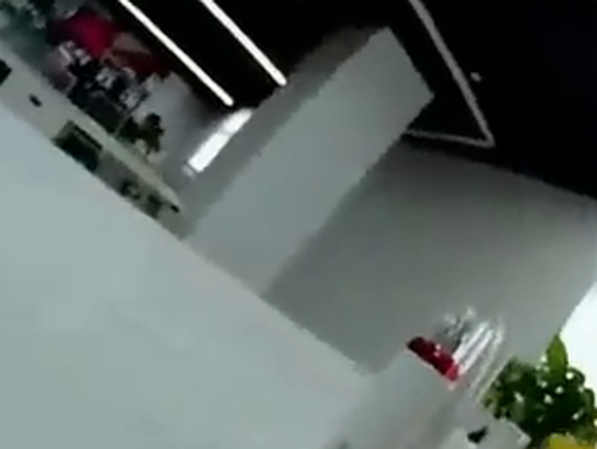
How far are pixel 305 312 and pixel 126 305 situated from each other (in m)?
3.353

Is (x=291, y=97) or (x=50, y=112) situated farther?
(x=291, y=97)

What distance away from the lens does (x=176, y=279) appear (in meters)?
0.589

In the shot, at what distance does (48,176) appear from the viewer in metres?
0.527

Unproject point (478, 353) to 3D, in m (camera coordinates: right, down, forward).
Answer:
(0.126, 0.089, 0.279)

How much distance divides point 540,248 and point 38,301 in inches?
116.35

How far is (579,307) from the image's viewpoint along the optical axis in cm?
217.1

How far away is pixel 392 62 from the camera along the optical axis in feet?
9.729

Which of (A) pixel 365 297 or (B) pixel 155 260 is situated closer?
(B) pixel 155 260

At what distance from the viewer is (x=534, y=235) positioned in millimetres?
2685

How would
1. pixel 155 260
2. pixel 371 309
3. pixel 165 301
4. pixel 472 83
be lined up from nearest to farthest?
pixel 165 301
pixel 155 260
pixel 472 83
pixel 371 309

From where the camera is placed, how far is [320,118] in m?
2.863

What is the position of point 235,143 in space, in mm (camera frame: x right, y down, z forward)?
(-459, -592, 3116)

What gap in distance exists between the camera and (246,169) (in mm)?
2743

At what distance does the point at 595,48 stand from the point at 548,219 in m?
1.296

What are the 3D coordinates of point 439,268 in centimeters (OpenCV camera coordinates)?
(101.7, 30.9, 303.2)

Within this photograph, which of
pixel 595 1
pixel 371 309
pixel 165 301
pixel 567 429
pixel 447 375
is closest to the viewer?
pixel 447 375

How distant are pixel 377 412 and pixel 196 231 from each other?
2.525 m

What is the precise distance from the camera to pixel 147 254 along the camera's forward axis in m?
0.582

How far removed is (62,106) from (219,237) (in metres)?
1.303

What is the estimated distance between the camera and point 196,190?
9.921 feet

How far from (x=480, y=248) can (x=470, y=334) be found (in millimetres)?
2890
